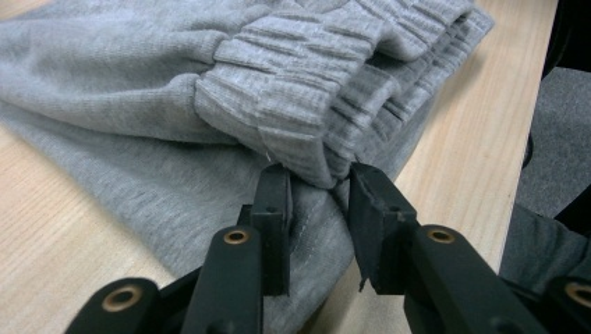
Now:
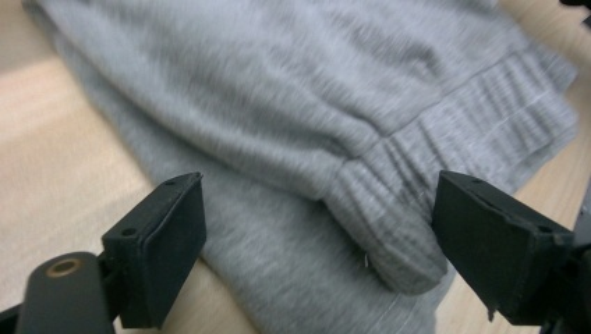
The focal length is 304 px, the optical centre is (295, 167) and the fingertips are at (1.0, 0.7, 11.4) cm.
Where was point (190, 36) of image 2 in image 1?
[77, 48]
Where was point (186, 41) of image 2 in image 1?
[76, 51]
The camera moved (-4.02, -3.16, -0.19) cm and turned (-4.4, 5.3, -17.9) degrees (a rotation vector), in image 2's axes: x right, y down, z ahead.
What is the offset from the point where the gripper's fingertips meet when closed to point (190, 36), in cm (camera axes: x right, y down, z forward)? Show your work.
In image 1: (77, 48)
Lens distortion: small
With the camera's turn undone = (77, 48) rotated by (4.4, -5.3, 17.9) degrees = (79, -63)
Disparity in x = 79 − 190 = -111 px
Pixels from centre = 79 − 295 = -216 px
Depth = (focal length × move right − pixels from centre × move ahead) ÷ disparity = (304 × (-4.02) − (-216) × (-0.19)) ÷ (-111) = (-1222.08 − 41.04) ÷ (-111) = -1263.12 ÷ (-111) = 11.4 cm
Right of the camera = (x − centre x) × depth ÷ focal length = (190 − 295) × 11.4 ÷ 304 = -3.9 cm
Down from the camera = (y − centre y) × depth ÷ focal length = (36 − 167) × 11.4 ÷ 304 = -4.9 cm
From the fingertips = (right, down, depth) − fingertips = (-3.9, -4.9, 11.4) − (1.0, 0.7, 11.4) = (-4.9, -5.6, 0.0) cm
Is that point where the fingertips would close? no
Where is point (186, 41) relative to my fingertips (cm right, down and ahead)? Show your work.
In image 1: (76, 51)
Lens distortion: small
With the camera's turn undone = (76, 51) rotated by (4.4, -5.3, 17.9) degrees = (77, -60)
Disparity in x = 77 − 186 = -109 px
Pixels from centre = 77 − 295 = -218 px
Depth = (focal length × move right − pixels from centre × move ahead) ÷ disparity = (304 × (-4.02) − (-218) × (-0.19)) ÷ (-109) = (-1222.08 − 41.42) ÷ (-109) = -1263.5 ÷ (-109) = 11.6 cm
Right of the camera = (x − centre x) × depth ÷ focal length = (186 − 295) × 11.6 ÷ 304 = -4.2 cm
Down from the camera = (y − centre y) × depth ÷ focal length = (41 − 167) × 11.6 ÷ 304 = -4.8 cm
From the fingertips = (right, down, depth) − fingertips = (-4.2, -4.8, 11.6) − (1.0, 0.7, 11.4) = (-5.2, -5.5, 0.2) cm
Is that point where the fingertips would close? no
